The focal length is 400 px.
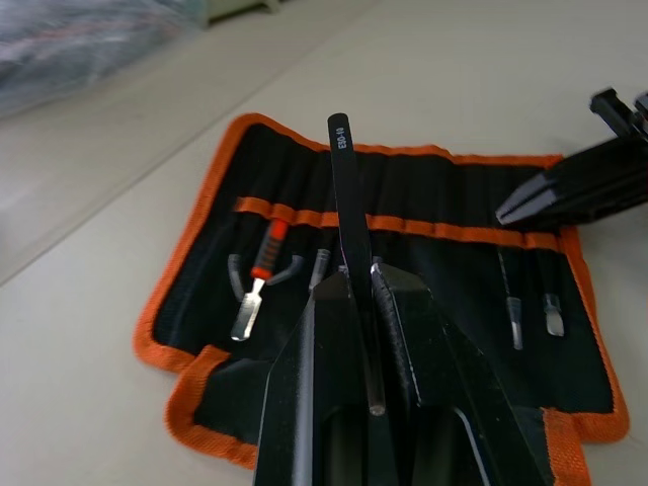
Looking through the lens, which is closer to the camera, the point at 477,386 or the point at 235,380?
the point at 477,386

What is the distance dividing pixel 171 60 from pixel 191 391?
0.986ft

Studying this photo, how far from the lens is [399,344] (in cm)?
6.6

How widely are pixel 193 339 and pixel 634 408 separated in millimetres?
183

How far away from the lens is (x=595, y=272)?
19.6 cm

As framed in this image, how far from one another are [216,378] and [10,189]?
0.206m

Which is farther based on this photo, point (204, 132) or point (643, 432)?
point (204, 132)

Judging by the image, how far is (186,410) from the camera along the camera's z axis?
154 millimetres

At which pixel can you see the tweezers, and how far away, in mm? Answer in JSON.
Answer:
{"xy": [348, 218], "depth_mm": 110}

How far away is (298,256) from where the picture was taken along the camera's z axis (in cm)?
20.6

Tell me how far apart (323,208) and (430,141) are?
0.294ft

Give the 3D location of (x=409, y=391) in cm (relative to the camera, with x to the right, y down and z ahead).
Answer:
(1.3, 2.2, 5.8)

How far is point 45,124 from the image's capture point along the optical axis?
0.978 ft

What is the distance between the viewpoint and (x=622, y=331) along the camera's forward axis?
0.175 metres

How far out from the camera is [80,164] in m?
0.265

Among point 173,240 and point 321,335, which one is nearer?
point 321,335

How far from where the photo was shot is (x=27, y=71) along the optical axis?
0.277m

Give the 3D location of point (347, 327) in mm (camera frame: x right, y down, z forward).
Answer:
(4, 15, 69)
